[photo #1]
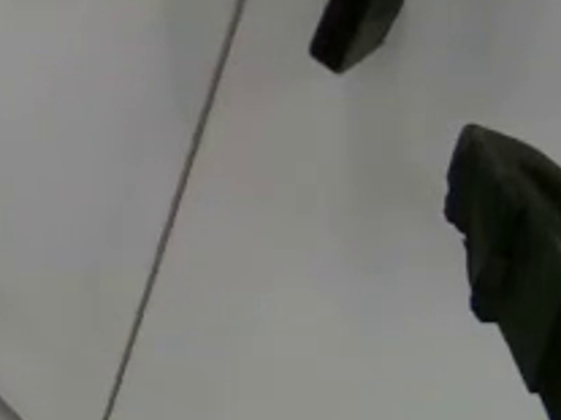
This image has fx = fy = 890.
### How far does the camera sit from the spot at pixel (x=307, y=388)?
about 357 mm

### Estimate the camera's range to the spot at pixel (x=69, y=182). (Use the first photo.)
about 398 mm

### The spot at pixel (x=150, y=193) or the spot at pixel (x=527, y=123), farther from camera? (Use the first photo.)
the spot at pixel (x=150, y=193)

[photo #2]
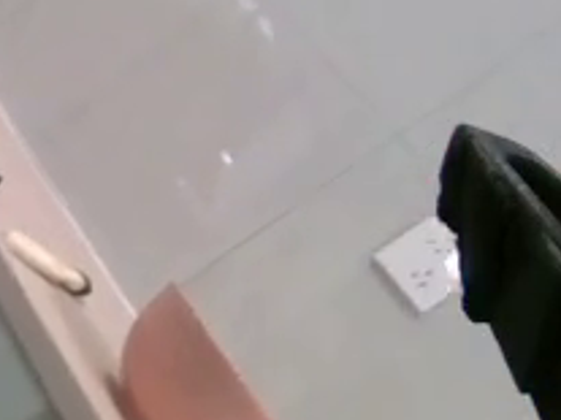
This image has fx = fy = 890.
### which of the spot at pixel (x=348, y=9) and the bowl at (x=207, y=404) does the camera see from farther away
the spot at pixel (x=348, y=9)

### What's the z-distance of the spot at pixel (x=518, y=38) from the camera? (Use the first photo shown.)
about 215 mm

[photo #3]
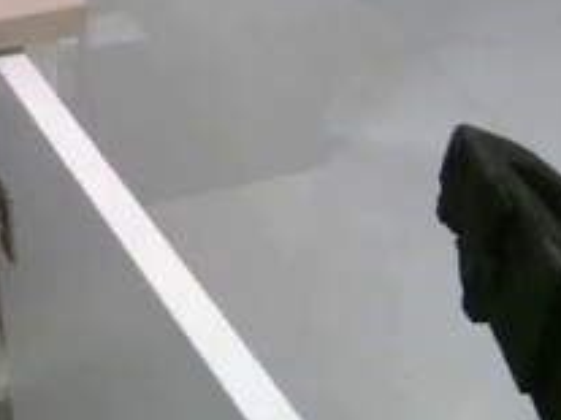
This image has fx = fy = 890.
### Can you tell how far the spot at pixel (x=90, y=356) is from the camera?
about 436 mm

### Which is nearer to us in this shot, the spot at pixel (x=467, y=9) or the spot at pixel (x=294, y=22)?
the spot at pixel (x=294, y=22)

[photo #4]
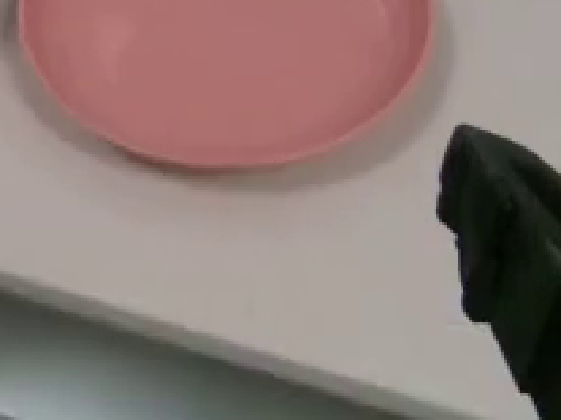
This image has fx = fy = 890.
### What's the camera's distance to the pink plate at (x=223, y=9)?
about 391 mm

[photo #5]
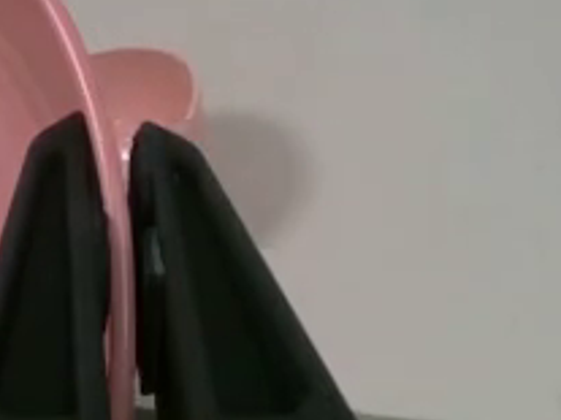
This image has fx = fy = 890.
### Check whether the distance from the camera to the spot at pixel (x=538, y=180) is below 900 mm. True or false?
true

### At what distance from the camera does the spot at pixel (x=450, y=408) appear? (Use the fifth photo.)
about 376 mm

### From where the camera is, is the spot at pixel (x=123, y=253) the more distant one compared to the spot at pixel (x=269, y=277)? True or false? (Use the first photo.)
true

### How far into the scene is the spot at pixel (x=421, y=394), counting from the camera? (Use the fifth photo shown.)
about 384 mm

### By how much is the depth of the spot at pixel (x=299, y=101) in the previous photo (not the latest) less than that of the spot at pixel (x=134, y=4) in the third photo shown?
769 mm

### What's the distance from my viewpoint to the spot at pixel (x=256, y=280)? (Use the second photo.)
about 1122 mm

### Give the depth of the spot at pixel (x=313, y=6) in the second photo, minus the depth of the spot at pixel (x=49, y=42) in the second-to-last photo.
879 mm

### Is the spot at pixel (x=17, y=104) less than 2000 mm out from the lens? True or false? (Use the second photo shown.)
true

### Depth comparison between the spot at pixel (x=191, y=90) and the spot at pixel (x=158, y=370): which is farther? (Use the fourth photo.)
the spot at pixel (x=158, y=370)

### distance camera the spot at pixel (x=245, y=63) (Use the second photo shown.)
about 1227 mm

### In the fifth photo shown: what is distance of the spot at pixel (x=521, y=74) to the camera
about 512 mm

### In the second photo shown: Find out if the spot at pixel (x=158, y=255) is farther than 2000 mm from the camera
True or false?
false

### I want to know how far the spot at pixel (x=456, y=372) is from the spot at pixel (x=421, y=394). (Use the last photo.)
about 17 mm

